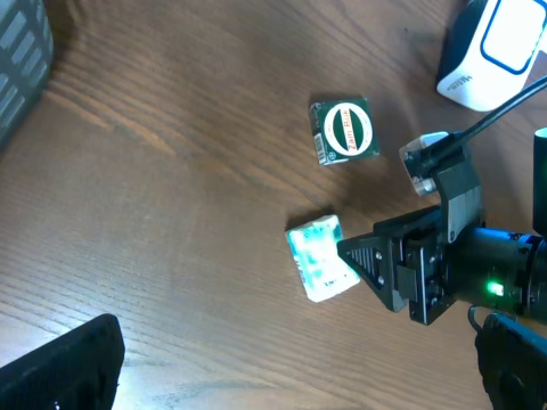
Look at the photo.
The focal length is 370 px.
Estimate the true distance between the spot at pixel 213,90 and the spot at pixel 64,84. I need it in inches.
~5.2 in
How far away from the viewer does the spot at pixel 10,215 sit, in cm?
~32.4 cm
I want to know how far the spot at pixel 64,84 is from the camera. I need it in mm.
~344 mm
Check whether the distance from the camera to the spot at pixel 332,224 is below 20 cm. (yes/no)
no
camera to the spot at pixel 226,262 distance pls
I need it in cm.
~36.8 cm
